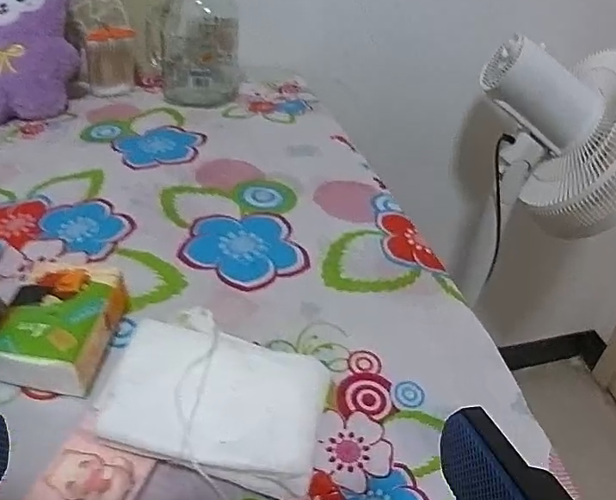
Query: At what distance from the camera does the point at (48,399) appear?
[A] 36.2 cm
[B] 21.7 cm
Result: [B] 21.7 cm
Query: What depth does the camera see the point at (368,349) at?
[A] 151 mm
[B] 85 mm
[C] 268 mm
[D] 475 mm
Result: [C] 268 mm
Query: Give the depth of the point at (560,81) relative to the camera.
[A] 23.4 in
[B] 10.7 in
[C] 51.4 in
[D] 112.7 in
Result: [A] 23.4 in
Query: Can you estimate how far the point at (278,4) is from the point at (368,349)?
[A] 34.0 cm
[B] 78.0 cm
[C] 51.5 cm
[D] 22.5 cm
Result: [C] 51.5 cm
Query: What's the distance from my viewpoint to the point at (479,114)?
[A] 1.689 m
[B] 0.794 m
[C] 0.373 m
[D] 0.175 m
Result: [B] 0.794 m
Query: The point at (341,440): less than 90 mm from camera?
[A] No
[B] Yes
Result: [A] No
